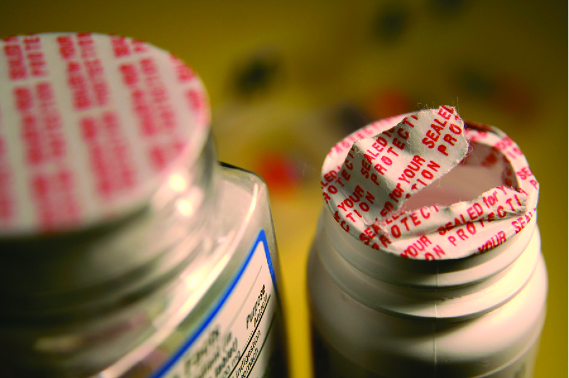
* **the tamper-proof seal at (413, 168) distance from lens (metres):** 0.117
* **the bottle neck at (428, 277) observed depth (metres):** 0.112
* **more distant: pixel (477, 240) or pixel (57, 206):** pixel (477, 240)
